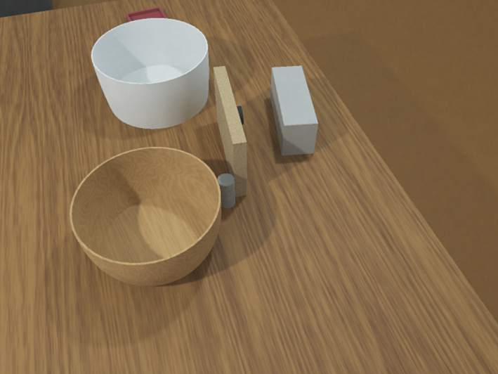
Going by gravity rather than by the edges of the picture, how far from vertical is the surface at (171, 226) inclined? 90 degrees
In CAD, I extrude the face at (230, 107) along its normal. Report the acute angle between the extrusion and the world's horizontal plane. 90 degrees
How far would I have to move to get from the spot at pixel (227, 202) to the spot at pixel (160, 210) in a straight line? 4.3 in
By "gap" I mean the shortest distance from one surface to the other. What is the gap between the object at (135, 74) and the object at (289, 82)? 4.7 in
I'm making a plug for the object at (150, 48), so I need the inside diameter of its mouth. 8.2 in
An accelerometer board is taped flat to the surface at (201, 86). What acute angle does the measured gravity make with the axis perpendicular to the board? 87 degrees
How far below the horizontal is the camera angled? 50 degrees
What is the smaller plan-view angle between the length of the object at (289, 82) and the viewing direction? 5 degrees
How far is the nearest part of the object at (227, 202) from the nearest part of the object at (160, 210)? 0.5 in
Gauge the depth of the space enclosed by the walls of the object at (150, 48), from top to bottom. 4.1 in
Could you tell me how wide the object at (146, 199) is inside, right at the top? 7.8 in
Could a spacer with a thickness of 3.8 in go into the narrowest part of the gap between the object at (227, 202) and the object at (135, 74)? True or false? True
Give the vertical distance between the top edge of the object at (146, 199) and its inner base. 3.7 in
